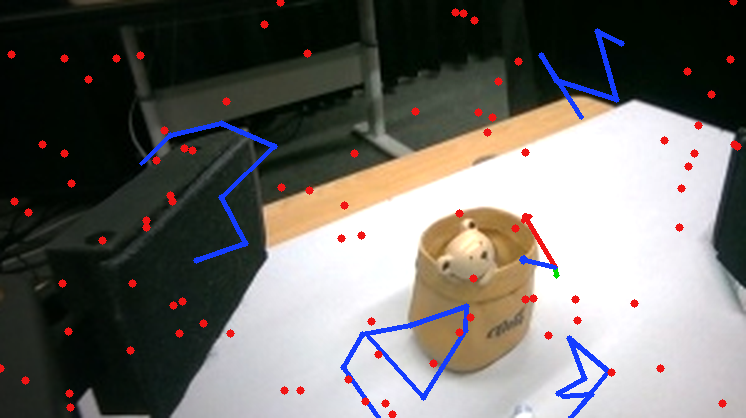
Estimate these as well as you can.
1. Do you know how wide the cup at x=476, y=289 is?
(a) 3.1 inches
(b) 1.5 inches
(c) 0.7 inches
(a) 3.1 inches
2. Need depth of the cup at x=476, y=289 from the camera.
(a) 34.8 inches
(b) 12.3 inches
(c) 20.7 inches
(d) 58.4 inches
(b) 12.3 inches
